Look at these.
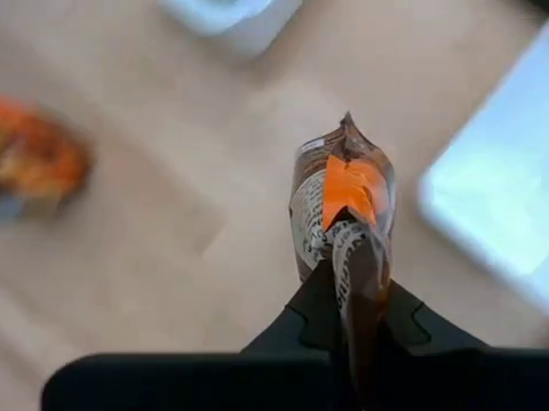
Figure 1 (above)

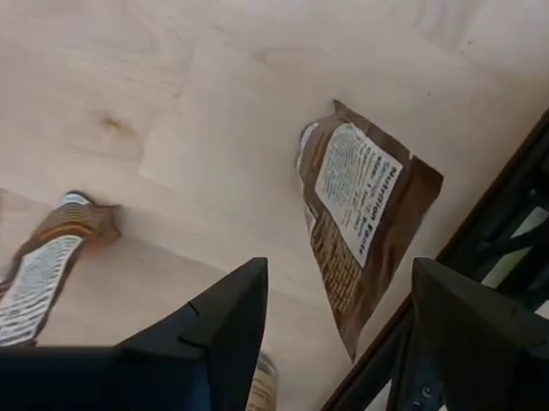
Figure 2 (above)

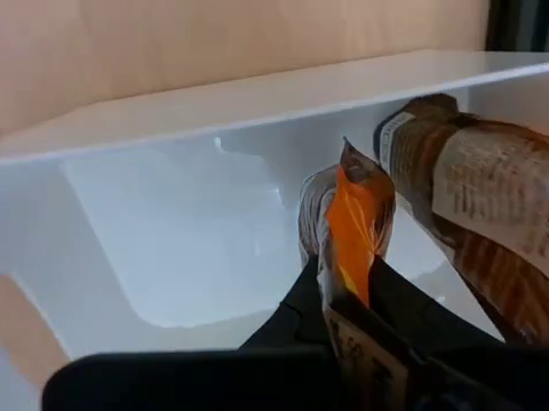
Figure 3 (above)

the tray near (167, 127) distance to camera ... 3 inches
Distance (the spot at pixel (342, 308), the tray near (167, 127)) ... 2 inches
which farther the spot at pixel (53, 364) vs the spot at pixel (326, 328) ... the spot at pixel (53, 364)
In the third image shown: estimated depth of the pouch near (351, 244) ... 3 inches
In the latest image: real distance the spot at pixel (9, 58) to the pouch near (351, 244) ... 6 inches
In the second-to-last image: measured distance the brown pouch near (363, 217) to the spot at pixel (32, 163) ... 8 inches
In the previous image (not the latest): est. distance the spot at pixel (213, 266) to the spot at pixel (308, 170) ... 4 inches
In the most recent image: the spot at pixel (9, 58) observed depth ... 6 inches
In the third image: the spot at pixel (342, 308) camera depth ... 3 inches
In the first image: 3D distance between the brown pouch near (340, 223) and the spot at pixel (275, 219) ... 9 inches
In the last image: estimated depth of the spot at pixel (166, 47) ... 6 inches
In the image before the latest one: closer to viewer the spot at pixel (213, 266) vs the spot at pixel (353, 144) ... the spot at pixel (353, 144)
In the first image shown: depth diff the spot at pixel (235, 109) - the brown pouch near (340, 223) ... 10 inches
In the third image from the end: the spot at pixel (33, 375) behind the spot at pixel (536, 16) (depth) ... 3 inches
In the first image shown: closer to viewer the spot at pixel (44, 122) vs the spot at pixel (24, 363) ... the spot at pixel (44, 122)
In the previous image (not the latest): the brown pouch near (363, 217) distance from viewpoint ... 5 inches
